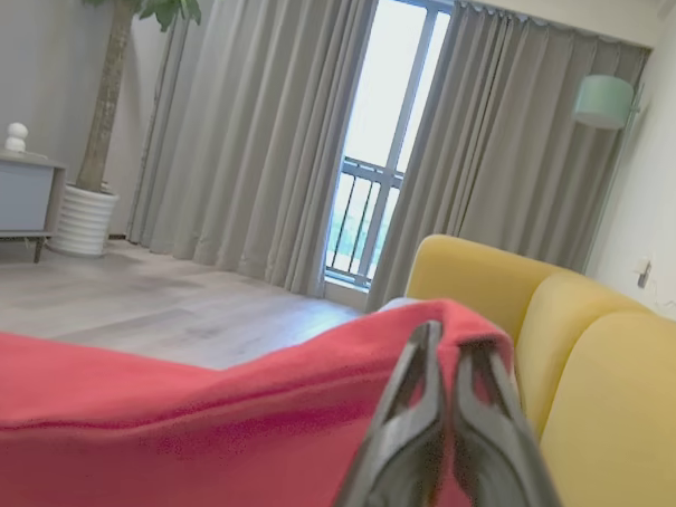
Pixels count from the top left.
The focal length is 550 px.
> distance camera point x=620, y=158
299.1 cm.
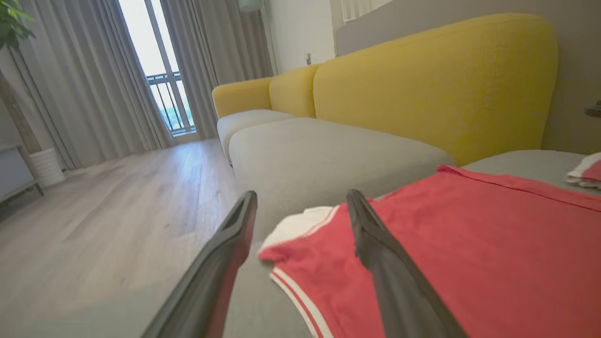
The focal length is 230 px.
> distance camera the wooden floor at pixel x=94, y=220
132.1 cm.
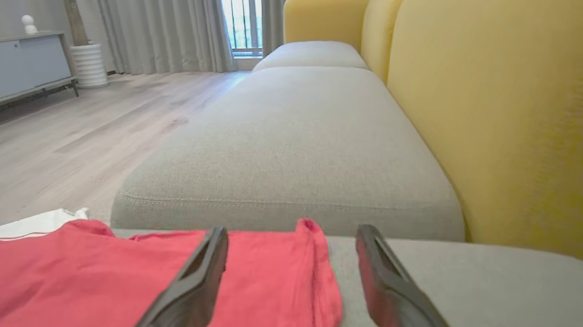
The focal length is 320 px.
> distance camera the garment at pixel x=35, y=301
22.6 cm.
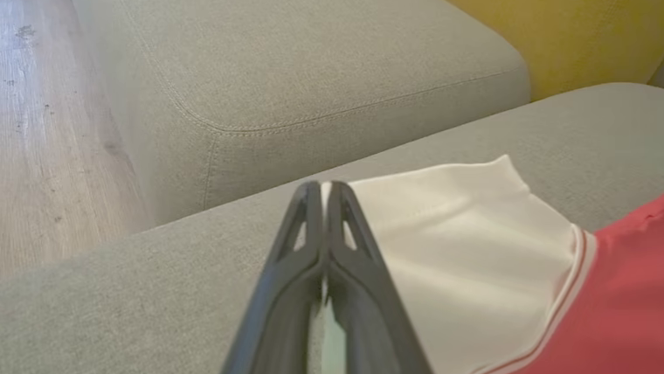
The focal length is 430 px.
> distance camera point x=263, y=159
43.4 cm.
